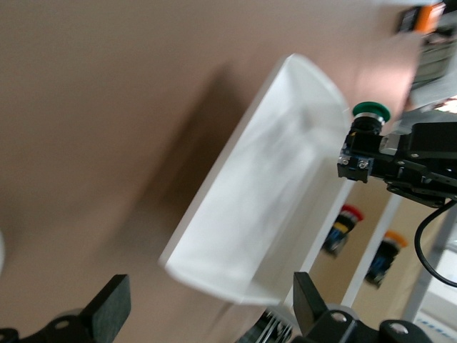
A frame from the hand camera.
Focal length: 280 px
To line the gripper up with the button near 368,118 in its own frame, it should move 18.1 centimeters right and 11.6 centimeters up.
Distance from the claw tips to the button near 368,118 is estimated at 28.6 centimeters.
